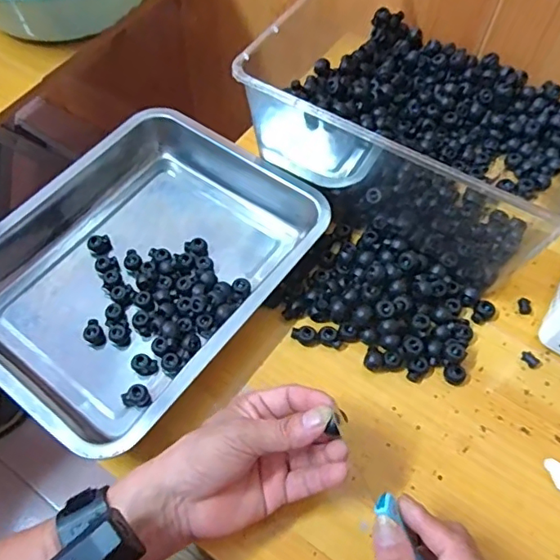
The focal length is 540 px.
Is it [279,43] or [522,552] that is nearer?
[522,552]

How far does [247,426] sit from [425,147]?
1.204 feet

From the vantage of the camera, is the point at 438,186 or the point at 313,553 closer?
the point at 313,553

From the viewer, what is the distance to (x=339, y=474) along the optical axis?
1.163ft

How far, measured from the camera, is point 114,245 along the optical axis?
0.537 metres

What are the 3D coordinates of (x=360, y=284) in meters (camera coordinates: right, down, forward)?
(0.071, 0.005, 0.500)

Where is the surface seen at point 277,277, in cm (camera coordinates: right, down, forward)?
(-0.4, -0.1, 46.7)

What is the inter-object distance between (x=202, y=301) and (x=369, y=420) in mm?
177

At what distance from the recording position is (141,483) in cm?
34.7

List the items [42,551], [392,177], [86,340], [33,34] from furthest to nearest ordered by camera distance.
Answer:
[33,34], [392,177], [86,340], [42,551]

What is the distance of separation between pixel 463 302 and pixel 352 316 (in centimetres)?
11.0

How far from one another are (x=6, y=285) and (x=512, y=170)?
1.725 feet

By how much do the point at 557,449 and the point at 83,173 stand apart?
0.495 meters

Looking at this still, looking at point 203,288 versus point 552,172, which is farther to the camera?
point 552,172

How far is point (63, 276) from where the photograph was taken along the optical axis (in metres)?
0.516

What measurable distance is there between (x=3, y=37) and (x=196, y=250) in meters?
0.505

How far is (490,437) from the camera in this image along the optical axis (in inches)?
17.67

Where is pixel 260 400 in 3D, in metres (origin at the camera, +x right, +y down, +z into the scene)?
(-0.016, 0.089, 0.394)

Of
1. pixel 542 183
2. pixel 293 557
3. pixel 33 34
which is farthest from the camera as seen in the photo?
pixel 33 34

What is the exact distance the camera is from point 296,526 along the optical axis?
1.331 ft

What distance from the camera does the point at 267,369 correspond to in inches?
18.75

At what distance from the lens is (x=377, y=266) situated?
48.6 cm

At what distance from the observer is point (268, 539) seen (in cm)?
39.9
